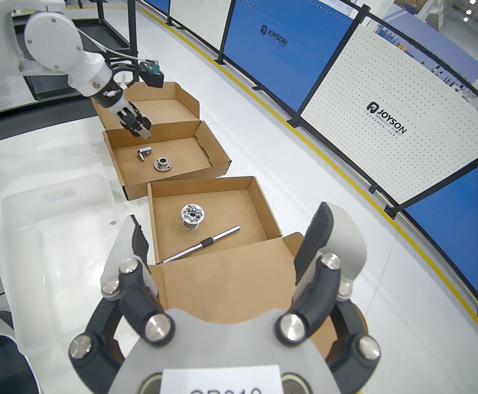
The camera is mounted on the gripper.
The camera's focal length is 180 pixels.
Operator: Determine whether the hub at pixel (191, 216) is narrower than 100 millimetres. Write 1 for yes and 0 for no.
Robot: 1
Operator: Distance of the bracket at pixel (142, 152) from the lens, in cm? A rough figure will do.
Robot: Close to 55 centimetres.
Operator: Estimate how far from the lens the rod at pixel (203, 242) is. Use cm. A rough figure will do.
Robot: 45 centimetres.
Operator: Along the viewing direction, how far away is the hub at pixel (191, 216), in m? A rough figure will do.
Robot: Somewhere near 0.45 metres.
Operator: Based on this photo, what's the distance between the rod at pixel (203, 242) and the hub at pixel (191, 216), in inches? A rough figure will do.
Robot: Approximately 3 inches.
